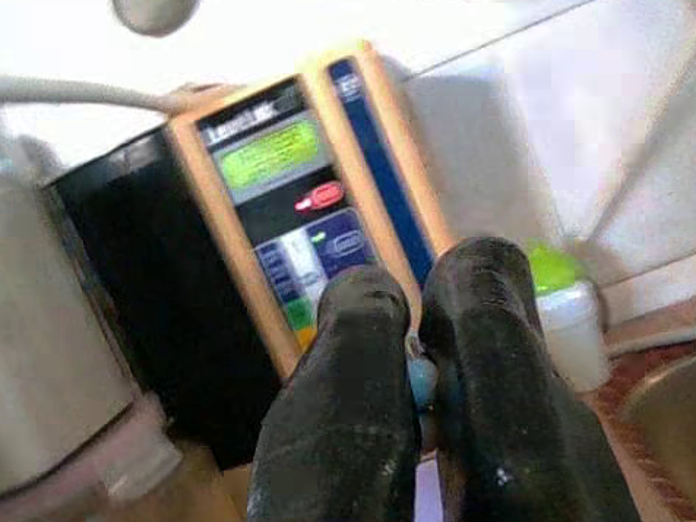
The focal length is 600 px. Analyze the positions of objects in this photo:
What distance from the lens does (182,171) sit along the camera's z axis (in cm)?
36.4

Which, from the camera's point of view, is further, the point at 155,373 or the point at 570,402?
the point at 155,373

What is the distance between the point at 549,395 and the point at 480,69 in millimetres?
479

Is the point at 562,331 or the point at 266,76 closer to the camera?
the point at 266,76

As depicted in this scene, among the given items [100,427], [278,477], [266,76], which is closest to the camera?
[278,477]

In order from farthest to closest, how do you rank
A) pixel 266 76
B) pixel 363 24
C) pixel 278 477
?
1. pixel 363 24
2. pixel 266 76
3. pixel 278 477

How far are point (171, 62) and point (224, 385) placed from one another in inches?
11.47

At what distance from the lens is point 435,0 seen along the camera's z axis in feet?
1.613

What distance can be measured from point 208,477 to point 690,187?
44.8cm

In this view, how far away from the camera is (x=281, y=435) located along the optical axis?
62 millimetres

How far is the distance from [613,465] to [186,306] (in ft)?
1.124

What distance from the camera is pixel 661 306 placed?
50.6 centimetres

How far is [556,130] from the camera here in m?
0.498

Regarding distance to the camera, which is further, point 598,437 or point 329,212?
point 329,212

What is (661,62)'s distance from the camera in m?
0.483

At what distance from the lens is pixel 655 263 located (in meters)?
0.503

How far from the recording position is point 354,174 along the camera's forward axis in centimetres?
35.4

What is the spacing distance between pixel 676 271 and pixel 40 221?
0.489 m

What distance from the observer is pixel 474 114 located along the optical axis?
502 millimetres

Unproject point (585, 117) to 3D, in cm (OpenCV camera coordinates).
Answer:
(20.4, -12.3, 49.4)

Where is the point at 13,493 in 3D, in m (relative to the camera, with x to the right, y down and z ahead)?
(-0.141, 0.098, 0.252)

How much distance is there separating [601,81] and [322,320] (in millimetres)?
492

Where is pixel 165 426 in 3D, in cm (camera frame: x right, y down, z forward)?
(-9.6, 8.7, 31.1)
